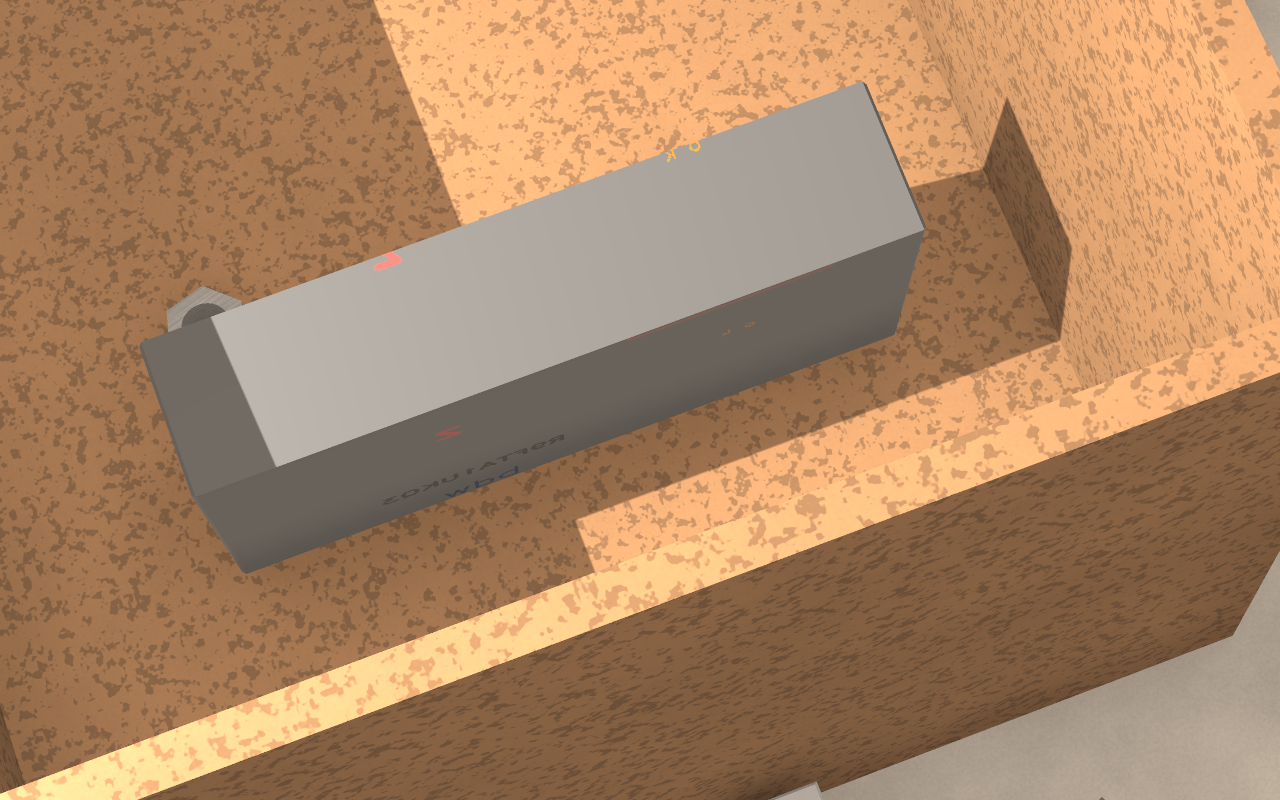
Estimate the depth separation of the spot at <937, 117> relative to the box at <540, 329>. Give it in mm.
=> roughly 113mm
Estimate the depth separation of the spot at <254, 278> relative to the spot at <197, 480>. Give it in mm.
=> roughly 114mm
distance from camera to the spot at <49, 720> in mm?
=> roughly 779mm
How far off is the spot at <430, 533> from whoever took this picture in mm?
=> roughly 791mm
